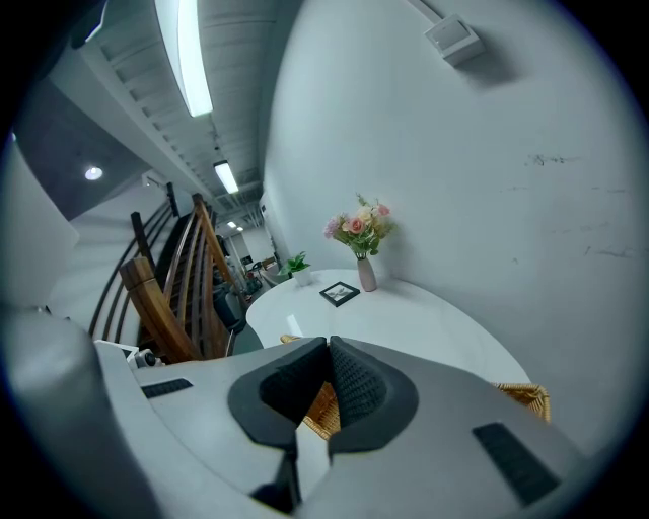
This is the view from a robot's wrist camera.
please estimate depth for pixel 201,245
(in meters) 2.08 m
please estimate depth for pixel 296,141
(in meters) 0.86 m
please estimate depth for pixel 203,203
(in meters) 2.52 m
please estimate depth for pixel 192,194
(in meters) 2.32 m
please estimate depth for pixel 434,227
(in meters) 0.37 m
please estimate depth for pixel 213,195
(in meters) 3.09 m
